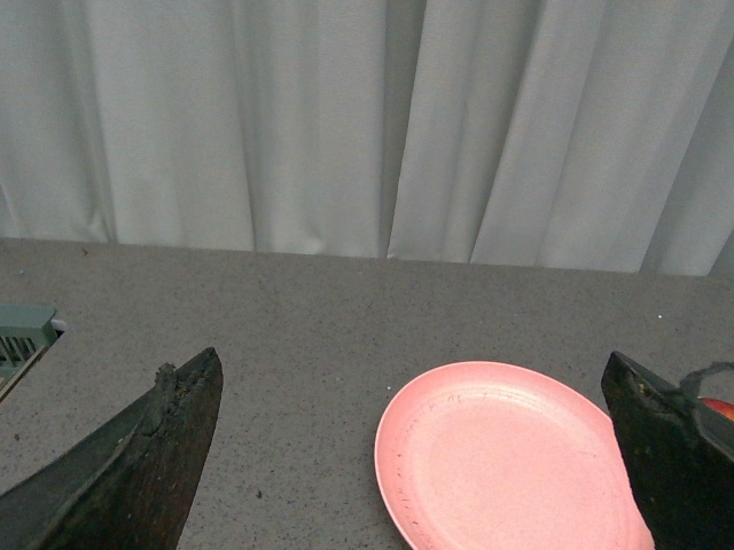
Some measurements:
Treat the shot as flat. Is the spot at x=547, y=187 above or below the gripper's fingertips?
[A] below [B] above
[B] above

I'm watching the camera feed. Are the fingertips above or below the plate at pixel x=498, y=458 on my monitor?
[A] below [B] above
[B] above

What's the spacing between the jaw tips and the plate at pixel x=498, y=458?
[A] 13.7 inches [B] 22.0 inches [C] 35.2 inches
[A] 13.7 inches

